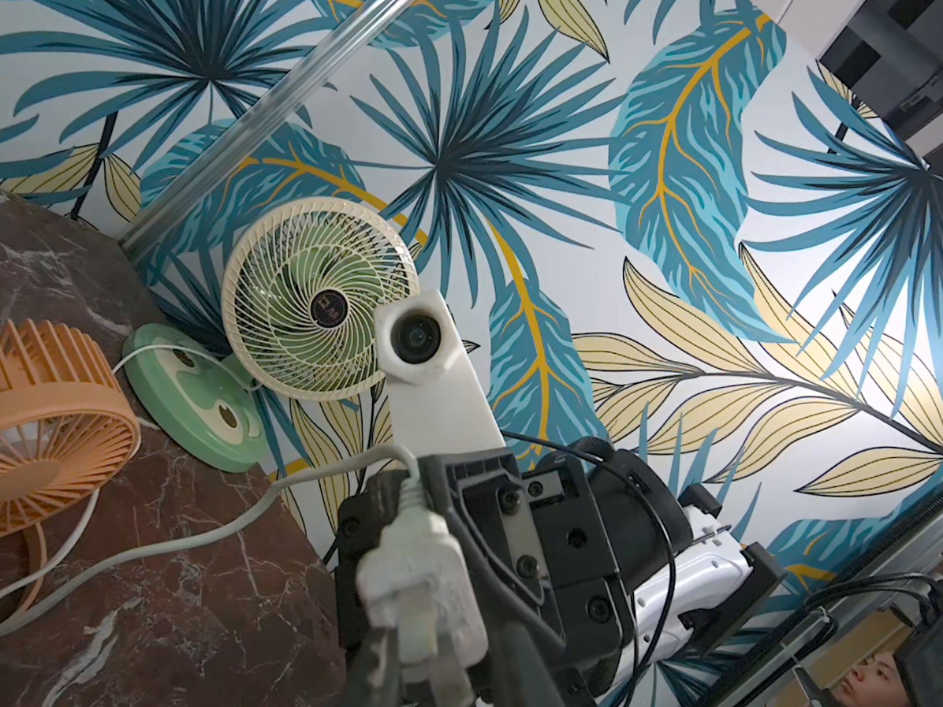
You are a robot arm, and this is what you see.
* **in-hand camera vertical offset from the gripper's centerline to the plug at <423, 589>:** 0.4 inches up
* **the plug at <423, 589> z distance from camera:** 3.7 inches
